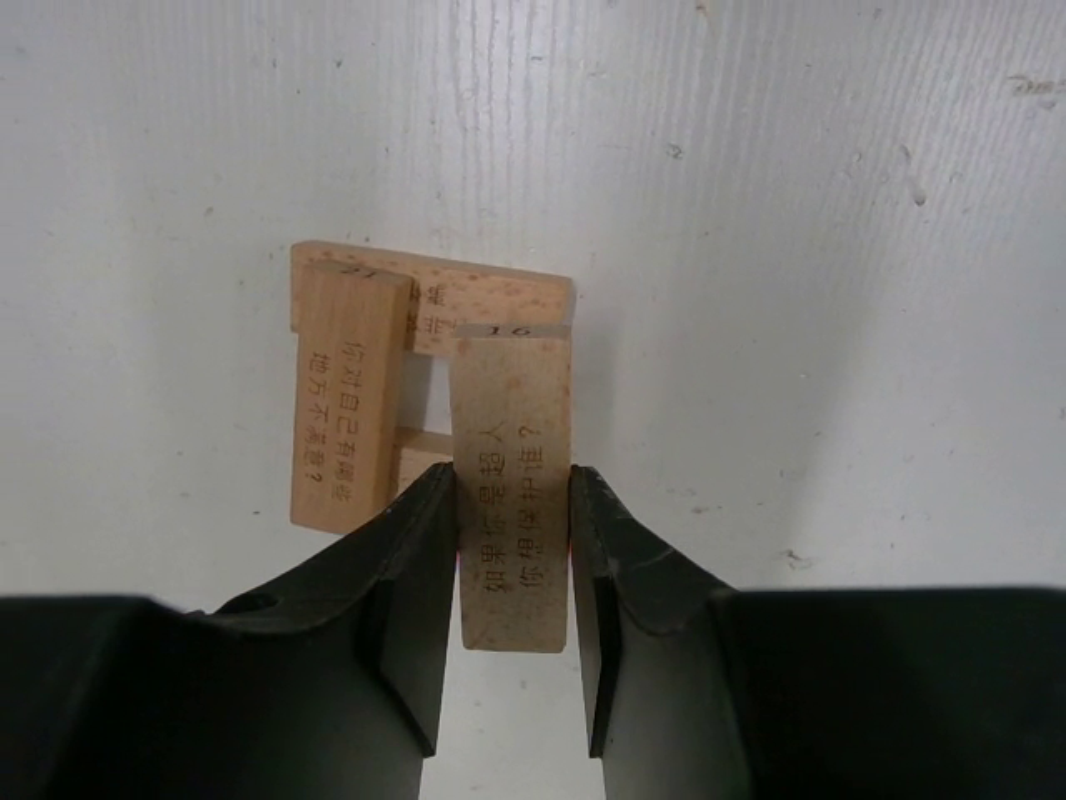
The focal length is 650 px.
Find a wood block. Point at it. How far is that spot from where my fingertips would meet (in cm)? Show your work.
Where the fingertips would meet: at (512, 480), depth ≈ 14.9 cm
Wood block: at (350, 367), depth ≈ 16.6 cm
Ahead = object depth - fingertip depth = 16.6 - 14.9 = 1.7 cm
Right of the fingertips ≈ -4.2 cm
Down from the fingertips ≈ -2.7 cm
Distance = sqrt(ahead^2 + right^2 + down^2) = sqrt(1.7^2 + (-4.2)^2 + (-2.7)^2) = 5.3 cm
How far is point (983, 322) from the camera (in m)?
0.172
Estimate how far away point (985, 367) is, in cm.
17.6
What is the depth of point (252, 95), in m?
0.173
